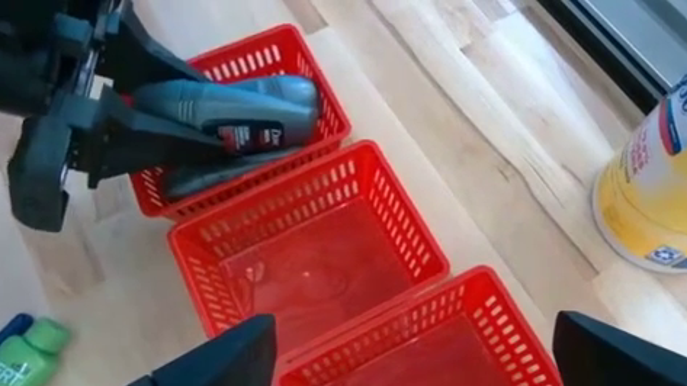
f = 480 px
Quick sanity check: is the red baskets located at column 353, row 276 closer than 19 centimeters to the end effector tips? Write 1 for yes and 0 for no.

0

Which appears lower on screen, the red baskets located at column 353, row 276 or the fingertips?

the fingertips

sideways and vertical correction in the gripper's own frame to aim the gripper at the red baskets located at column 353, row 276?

3.1 centimeters to the left and 8.1 centimeters down

